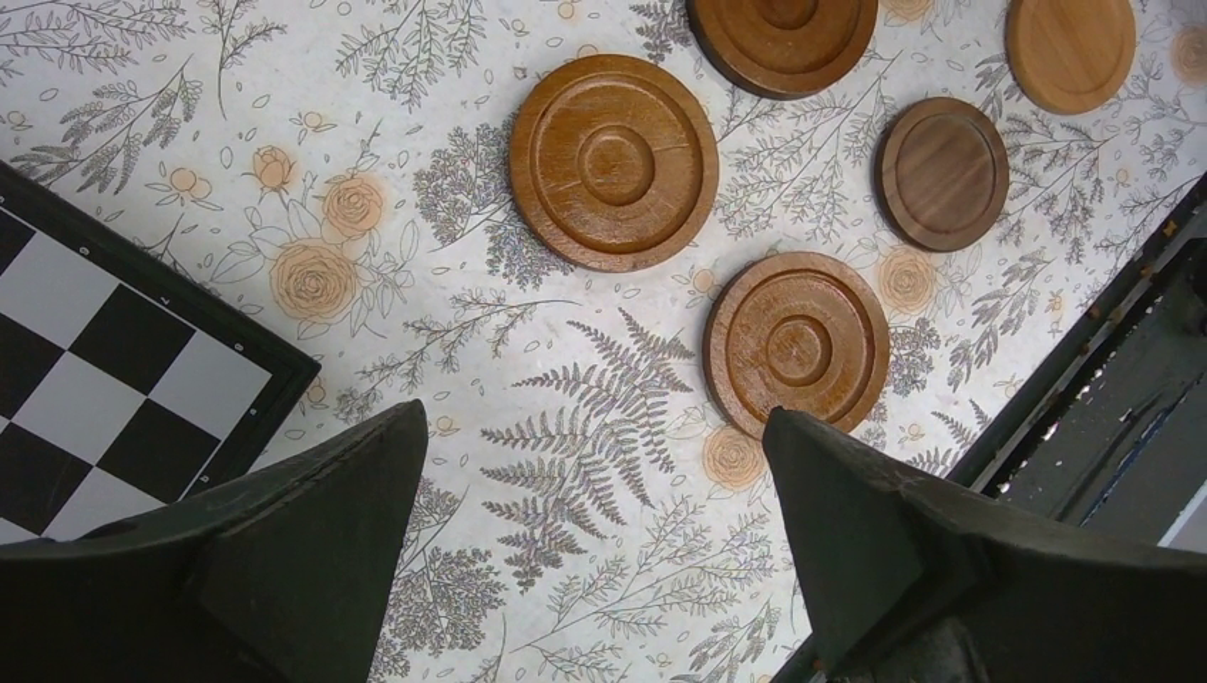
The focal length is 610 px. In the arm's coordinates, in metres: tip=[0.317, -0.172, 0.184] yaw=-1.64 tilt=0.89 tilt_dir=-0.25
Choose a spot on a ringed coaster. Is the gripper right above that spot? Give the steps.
Ringed coaster: pixel (786, 46)
Where the gripper would land: (532, 382)
Gap right in the image ≈ 0.134 m
Gap up in the image ≈ 0.181 m
Image right, in the arm's axes = (cos(yaw), sin(yaw)) = (cos(-1.64), sin(-1.64)) = (-0.069, -0.998)
Image up, in the arm's axes = (-sin(yaw), cos(yaw)) = (0.998, -0.069)
Move = gap right * image right + gap up * image up = 0.134 * (-0.069, -0.998) + 0.181 * (0.998, -0.069) = (0.171, -0.146) m
Goal = tip + move = (0.317, -0.172) + (0.171, -0.146) = (0.488, -0.318) m
Length of the move = sqrt(0.171^2 + (-0.146)^2) = 0.225 m
Lined up (within 0.02 m)? 0.225 >= 0.02, so no
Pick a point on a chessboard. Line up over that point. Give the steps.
Chessboard: pixel (153, 384)
Where the gripper would land: (532, 382)
Gap right in the image ≈ -0.166 m
Gap up in the image ≈ 0.002 m
Image right, in the arm's axes = (cos(yaw), sin(yaw)) = (cos(-1.64), sin(-1.64)) = (-0.069, -0.998)
Image up, in the arm's axes = (-sin(yaw), cos(yaw)) = (0.998, -0.069)
Move = gap right * image right + gap up * image up = -0.166 * (-0.069, -0.998) + 0.002 * (0.998, -0.069) = (0.013, 0.166) m
Goal = tip + move = (0.317, -0.172) + (0.013, 0.166) = (0.330, -0.006) m
Length of the move = sqrt(0.013^2 + 0.166^2) = 0.167 m
Already lined up (within 0.02 m)? 0.167 >= 0.02, so no
